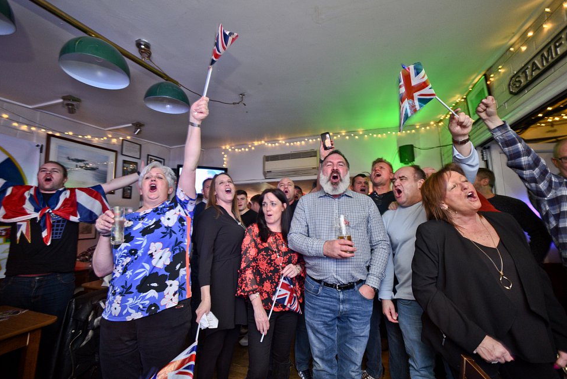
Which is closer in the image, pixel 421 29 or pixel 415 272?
pixel 415 272

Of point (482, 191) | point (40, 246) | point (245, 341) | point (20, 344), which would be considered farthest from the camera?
point (245, 341)

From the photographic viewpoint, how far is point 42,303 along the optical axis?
2.14 meters

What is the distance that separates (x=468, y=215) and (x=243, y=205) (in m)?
2.60

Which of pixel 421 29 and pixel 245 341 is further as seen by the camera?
pixel 245 341

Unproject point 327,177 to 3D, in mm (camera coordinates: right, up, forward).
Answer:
(328, 89, 1876)

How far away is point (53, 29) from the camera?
2.38 metres

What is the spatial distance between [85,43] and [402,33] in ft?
9.13

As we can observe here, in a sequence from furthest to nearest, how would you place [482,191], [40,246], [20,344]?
[482,191] > [40,246] > [20,344]

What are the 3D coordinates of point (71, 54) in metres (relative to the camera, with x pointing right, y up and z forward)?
(-1.58, 1.01, 1.87)

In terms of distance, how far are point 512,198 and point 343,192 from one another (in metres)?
1.53

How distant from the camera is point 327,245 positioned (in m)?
1.56

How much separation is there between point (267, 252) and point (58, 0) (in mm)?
2699

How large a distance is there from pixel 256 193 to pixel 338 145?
251 centimetres

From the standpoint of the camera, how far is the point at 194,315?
2291mm

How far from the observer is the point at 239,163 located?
20.3ft

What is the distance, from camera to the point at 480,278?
124cm

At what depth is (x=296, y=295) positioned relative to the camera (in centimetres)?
178

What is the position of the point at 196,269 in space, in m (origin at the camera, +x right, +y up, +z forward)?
(-0.78, -0.72, 2.25)

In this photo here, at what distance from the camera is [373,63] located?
10.1 feet

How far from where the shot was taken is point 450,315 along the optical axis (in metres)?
1.22

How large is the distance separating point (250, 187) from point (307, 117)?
2.52 metres
